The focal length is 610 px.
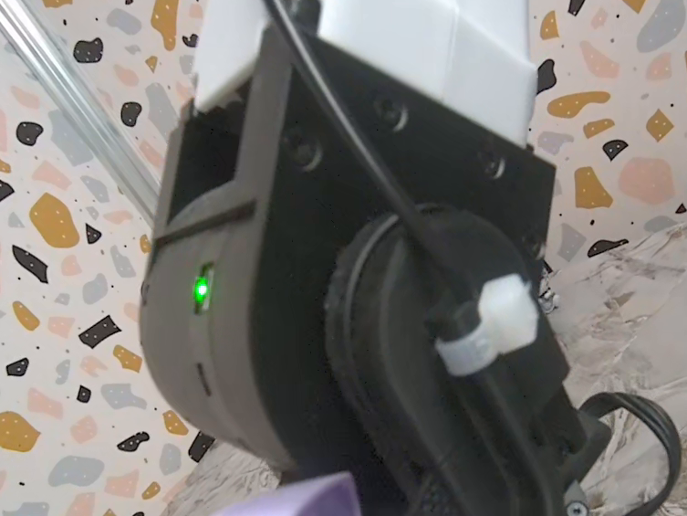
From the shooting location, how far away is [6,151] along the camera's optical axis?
0.83m

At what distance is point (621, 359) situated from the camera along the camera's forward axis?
47.5 centimetres

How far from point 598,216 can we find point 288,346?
0.69 metres

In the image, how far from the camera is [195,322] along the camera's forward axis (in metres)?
0.11

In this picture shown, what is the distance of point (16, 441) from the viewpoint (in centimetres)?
71.4

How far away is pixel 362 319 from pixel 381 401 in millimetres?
11

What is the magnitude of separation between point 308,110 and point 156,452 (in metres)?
0.81

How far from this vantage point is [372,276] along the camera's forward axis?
0.297ft

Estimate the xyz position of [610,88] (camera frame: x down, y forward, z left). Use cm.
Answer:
(-16.8, 65.4, -28.9)

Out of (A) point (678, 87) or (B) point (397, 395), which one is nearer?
(B) point (397, 395)

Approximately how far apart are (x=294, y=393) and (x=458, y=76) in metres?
0.06

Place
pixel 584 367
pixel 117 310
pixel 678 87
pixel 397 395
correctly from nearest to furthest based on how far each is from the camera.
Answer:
1. pixel 397 395
2. pixel 584 367
3. pixel 678 87
4. pixel 117 310

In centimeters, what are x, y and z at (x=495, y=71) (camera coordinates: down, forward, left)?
(-3.0, 11.1, -2.8)

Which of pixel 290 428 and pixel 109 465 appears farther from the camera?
pixel 109 465

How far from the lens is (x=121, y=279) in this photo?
883 mm

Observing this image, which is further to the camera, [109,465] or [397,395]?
[109,465]

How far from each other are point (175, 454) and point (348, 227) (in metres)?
0.81

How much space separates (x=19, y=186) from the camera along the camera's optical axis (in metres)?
0.83

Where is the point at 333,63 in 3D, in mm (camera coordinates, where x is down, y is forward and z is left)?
(-26, 98, 1)

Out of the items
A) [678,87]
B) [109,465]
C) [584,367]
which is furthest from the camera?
[109,465]

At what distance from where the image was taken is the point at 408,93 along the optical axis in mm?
101

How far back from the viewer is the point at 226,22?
0.425 ft

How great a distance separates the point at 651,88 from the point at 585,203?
13.6cm
